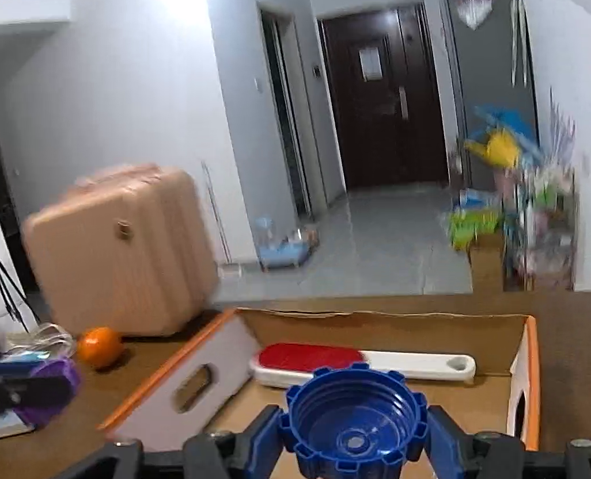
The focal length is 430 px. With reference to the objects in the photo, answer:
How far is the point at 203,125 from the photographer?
2764 mm

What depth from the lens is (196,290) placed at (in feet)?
2.01

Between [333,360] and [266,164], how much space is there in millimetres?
2916

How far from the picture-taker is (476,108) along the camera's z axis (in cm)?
252.5

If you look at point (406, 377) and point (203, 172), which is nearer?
point (406, 377)

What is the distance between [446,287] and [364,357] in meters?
1.93

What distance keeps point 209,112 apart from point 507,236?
6.514 feet

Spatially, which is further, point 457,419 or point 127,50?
point 127,50

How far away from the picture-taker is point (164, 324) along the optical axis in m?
0.57

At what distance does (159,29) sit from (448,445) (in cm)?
314.3

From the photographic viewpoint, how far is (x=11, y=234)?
3.79 meters

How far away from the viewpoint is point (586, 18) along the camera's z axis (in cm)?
111.1

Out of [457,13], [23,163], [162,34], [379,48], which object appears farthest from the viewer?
[379,48]

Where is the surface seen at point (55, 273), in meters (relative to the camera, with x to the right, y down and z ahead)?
(-0.390, 0.038, 0.616)

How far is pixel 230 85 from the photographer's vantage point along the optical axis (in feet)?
9.09

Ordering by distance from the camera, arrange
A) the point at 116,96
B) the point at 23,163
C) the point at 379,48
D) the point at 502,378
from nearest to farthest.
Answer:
the point at 502,378
the point at 116,96
the point at 23,163
the point at 379,48

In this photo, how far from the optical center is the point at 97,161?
318.3cm

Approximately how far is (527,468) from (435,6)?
4.67 metres

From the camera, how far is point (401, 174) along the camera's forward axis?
179.08 inches

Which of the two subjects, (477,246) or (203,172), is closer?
(477,246)

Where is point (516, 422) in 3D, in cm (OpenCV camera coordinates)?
(16.4, 13.3, 26.7)

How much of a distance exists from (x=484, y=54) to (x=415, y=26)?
184.8 centimetres

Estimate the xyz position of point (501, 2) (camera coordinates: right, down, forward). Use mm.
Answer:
(1227, -1609, 2233)
